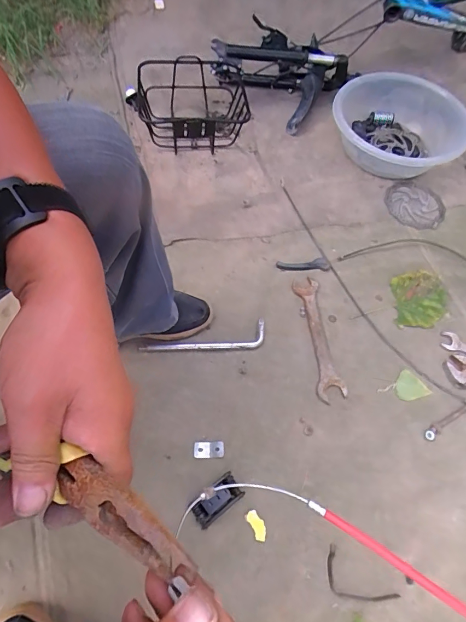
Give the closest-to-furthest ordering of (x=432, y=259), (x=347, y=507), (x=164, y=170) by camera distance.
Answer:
(x=347, y=507), (x=432, y=259), (x=164, y=170)

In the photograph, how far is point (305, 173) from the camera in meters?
1.014

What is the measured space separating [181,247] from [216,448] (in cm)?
44.0

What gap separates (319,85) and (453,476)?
1.048 meters

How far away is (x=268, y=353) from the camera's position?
781mm

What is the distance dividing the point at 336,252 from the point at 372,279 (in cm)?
9.9

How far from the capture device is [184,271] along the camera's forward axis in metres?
0.856

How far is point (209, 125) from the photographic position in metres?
1.002

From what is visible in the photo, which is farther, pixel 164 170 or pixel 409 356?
pixel 164 170

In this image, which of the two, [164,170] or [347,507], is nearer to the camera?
[347,507]

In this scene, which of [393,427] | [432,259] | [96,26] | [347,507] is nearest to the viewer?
[347,507]

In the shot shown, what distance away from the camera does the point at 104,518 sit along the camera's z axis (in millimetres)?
207

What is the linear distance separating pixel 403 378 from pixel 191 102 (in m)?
0.923

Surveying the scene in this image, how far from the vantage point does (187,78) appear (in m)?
1.119

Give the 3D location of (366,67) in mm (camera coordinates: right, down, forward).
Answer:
(394, -718, 1150)

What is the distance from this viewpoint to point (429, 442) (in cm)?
72.1

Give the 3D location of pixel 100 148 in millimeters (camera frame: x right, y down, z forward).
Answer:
(-119, -146, 347)

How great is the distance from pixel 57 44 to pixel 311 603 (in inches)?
62.01

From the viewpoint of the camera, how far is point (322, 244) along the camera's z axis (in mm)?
910

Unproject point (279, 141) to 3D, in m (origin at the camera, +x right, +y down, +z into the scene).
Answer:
(0.129, -0.468, 1.077)

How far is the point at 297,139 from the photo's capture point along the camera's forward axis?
3.486 ft

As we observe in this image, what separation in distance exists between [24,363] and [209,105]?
1144mm
